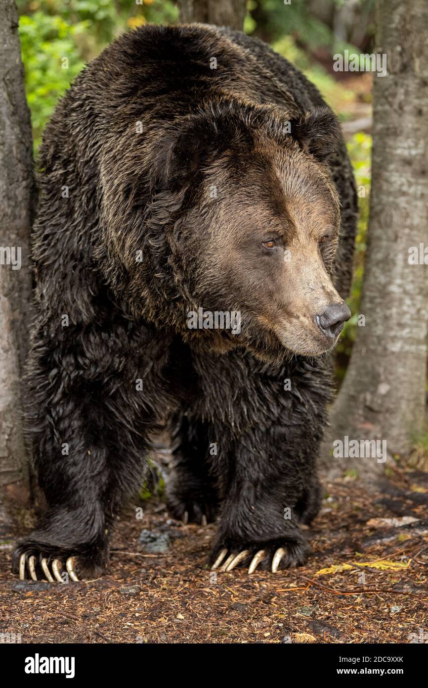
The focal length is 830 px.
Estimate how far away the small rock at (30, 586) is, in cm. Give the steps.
Opposite edges: (10, 586), (50, 586)
Real span ~ 19.3 cm
Apparent span = 50 - 10 = 40 px
Depth = focal length * real span / apparent span = 830 * 19.3 / 40 = 400.5 cm
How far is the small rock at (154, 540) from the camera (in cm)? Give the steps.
Opposite edges: (137, 542), (171, 542)
Real span ~ 19.9 cm
Apparent span = 171 - 137 = 34 px
Depth = focal length * real span / apparent span = 830 * 19.9 / 34 = 485.8 cm
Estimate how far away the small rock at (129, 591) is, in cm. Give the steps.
Opposite edges: (119, 592), (140, 589)
Real span ~ 10.4 cm
Apparent span = sqrt((140 - 119)**2 + (592 - 589)**2) = 21 px
Depth = focal length * real span / apparent span = 830 * 10.4 / 21 = 411.0 cm
